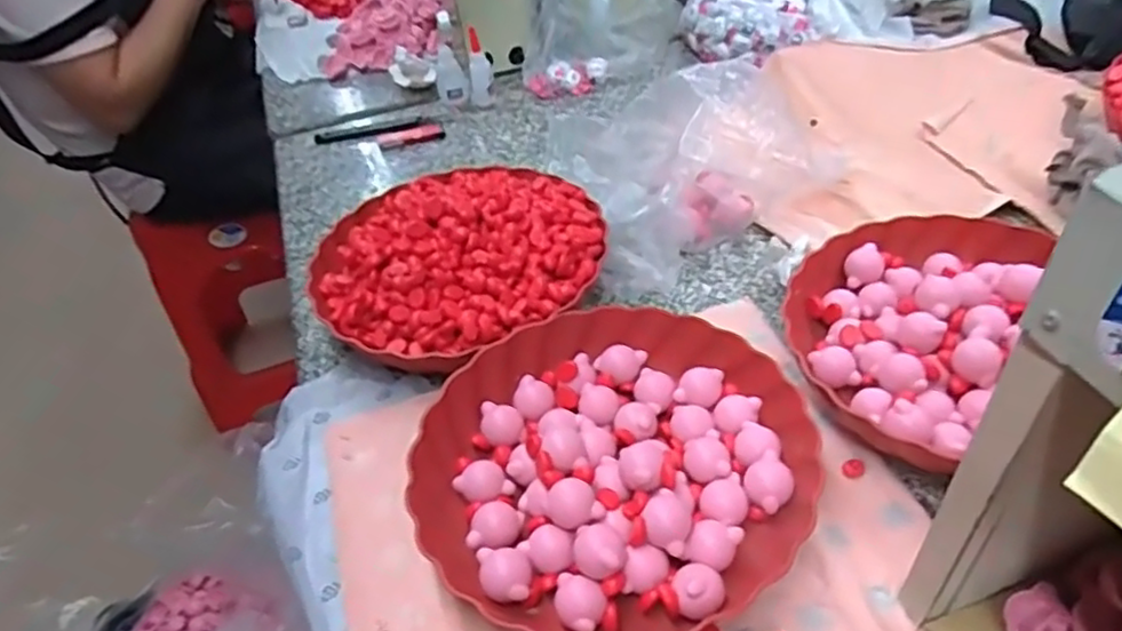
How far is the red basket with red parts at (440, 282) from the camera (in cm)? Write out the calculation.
Edges: (327, 329), (585, 192)
Real span ≈ 24.0 cm
Apparent span = √((585 - 327)² + (329 - 192)²) = 292 px
Focal length ≈ 720 px
Distance from the camera = focal length · real span / apparent span = 720 · 24.0 / 292 = 59.2 cm
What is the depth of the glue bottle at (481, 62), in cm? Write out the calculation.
Edges: (474, 27), (478, 107)
Real span ≈ 9.5 cm
Apparent span = √((478 - 474)² + (107 - 27)²) = 80 px
Distance from the camera = focal length · real span / apparent span = 720 · 9.5 / 80 = 85.5 cm
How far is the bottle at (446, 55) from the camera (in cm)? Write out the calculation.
Edges: (438, 12), (461, 105)
Real span ≈ 11.7 cm
Apparent span = √((461 - 438)² + (105 - 12)²) = 96 px
Distance from the camera = focal length · real span / apparent span = 720 · 11.7 / 96 = 87.8 cm
